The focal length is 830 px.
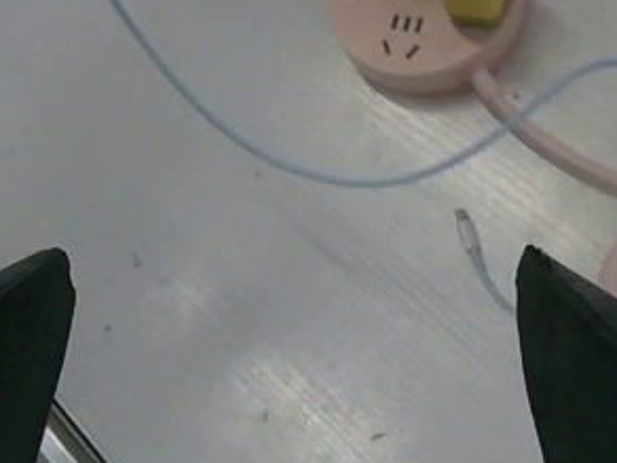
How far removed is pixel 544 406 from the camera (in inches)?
5.09

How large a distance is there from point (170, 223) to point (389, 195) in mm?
126

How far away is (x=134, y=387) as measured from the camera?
1.484ft

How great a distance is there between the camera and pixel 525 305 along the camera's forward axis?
0.140 m

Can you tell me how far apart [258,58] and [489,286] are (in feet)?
0.596

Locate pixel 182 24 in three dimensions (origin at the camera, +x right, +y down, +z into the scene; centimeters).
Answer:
(-7.5, -12.4, 48.8)

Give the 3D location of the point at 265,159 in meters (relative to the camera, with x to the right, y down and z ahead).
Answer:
(-0.024, -0.040, 0.452)

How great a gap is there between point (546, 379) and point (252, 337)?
1.038 ft

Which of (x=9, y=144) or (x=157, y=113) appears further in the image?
(x=9, y=144)

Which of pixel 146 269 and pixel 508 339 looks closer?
pixel 508 339

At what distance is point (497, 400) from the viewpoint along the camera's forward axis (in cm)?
38.9

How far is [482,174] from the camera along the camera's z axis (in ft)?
1.347

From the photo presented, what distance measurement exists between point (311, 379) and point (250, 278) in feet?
0.205

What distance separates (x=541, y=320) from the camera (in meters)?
0.129

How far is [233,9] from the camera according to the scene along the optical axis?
47.8 cm

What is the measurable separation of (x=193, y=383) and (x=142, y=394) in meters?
0.030

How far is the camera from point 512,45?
1.366ft

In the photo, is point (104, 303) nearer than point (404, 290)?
No

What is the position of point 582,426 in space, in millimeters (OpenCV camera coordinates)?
(36, 26, 111)

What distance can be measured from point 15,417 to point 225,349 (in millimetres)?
314

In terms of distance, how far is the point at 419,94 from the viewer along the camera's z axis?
1.383 feet

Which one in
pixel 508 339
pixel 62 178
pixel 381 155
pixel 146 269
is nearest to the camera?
pixel 508 339

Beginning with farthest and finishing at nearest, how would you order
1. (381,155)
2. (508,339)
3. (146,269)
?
(146,269) → (381,155) → (508,339)
